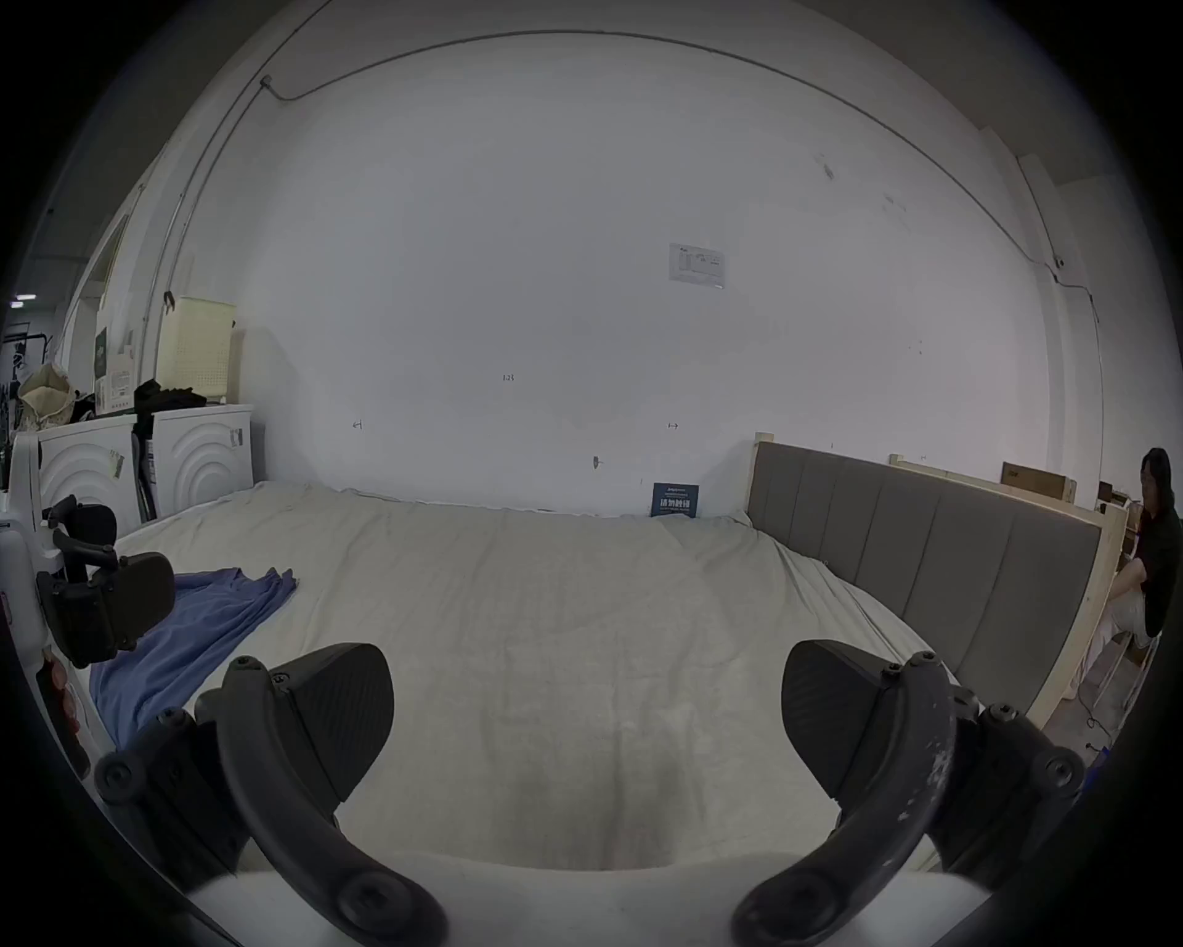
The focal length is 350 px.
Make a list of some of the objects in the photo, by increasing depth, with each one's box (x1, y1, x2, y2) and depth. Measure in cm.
- white paper notice: [669, 244, 725, 289], 114.9 cm
- dark blue sign: [651, 483, 699, 518], 129.6 cm

